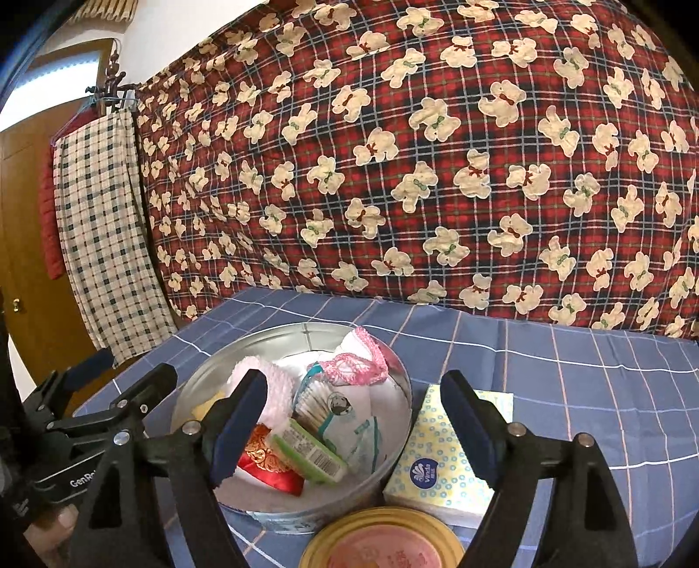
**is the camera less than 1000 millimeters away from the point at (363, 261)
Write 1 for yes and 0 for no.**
1

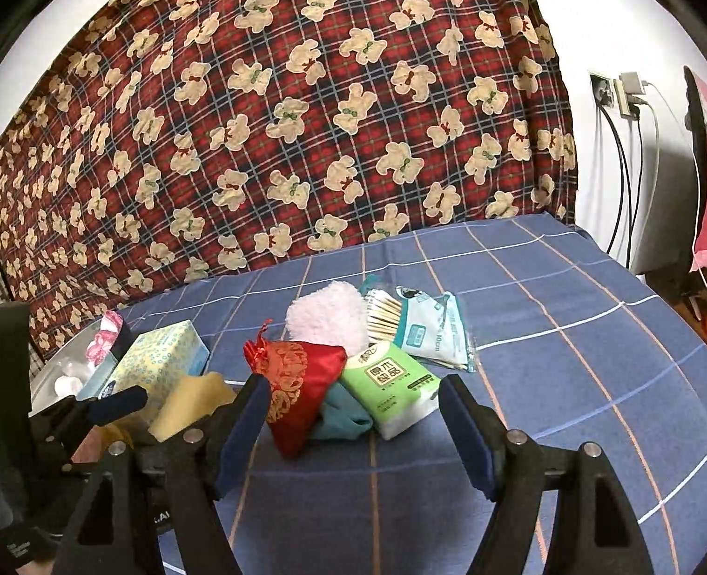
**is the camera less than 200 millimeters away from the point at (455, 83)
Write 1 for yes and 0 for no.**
0

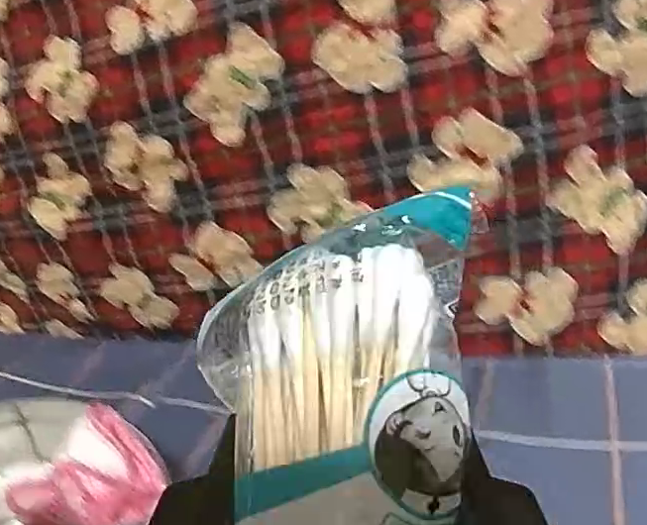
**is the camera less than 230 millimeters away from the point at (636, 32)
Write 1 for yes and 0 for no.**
0

